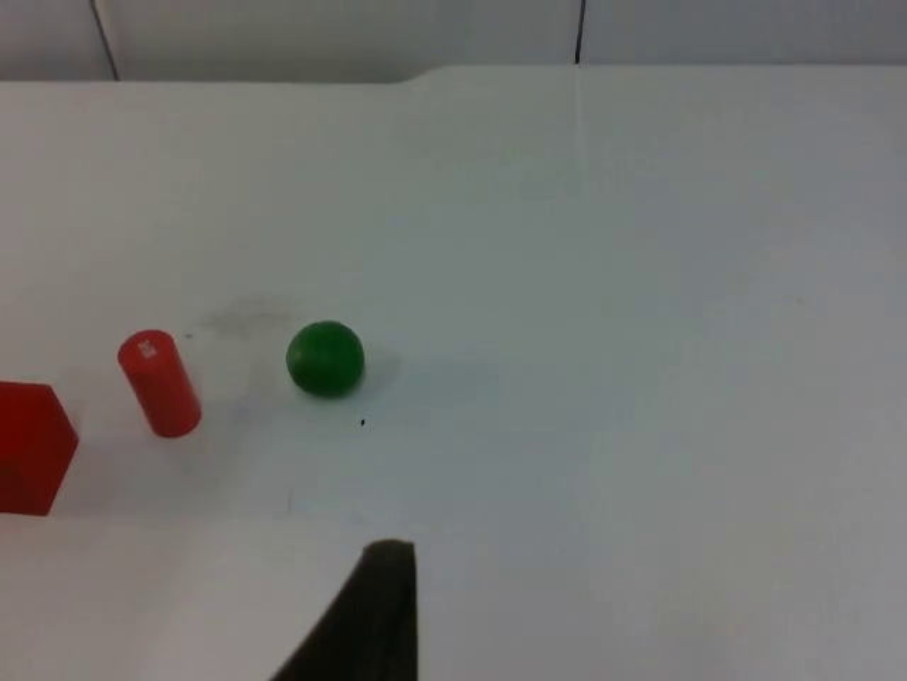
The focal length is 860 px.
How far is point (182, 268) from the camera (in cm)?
58.0
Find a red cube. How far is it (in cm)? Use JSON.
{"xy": [38, 440], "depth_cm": 44.1}
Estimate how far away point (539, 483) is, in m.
0.466
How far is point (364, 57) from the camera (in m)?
0.746
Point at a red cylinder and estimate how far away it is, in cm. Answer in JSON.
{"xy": [149, 355], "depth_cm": 44.7}
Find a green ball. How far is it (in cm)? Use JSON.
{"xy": [326, 355], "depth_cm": 48.1}
